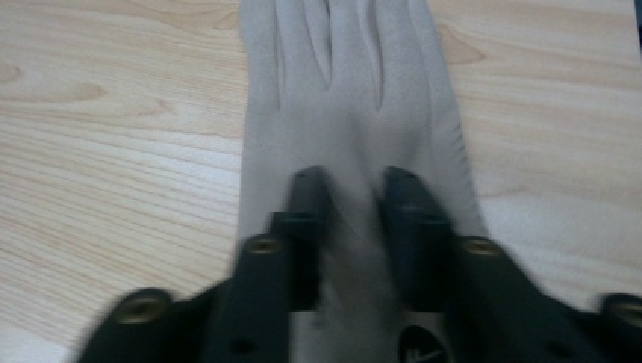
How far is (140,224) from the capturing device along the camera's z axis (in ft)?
0.396

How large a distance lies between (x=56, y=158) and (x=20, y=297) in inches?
2.21

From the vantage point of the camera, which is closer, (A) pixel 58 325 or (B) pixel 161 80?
(A) pixel 58 325

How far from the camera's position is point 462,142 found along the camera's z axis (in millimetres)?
109

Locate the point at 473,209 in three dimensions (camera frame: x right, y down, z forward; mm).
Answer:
(48, 9, 103)

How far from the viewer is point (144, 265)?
4.48 inches

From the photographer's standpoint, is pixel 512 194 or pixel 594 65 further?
pixel 594 65

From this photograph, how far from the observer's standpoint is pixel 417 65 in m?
0.125

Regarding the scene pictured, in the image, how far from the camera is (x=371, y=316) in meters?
0.084

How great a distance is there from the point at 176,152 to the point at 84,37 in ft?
0.324

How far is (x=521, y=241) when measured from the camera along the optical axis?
4.26 inches

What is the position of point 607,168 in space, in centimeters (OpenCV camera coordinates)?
(10.3, -0.4, 11.7)

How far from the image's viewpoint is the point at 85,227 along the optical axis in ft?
0.399

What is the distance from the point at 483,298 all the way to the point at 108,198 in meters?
0.131

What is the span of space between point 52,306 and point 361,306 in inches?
4.09

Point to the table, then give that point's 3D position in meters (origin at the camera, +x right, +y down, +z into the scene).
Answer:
(93, 152), at (-0.095, -0.012, 0.137)

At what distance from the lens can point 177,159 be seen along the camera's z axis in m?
0.132
